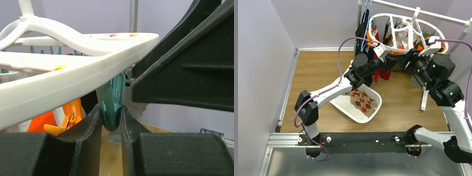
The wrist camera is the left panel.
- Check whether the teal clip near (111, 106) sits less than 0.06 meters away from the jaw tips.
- Yep.
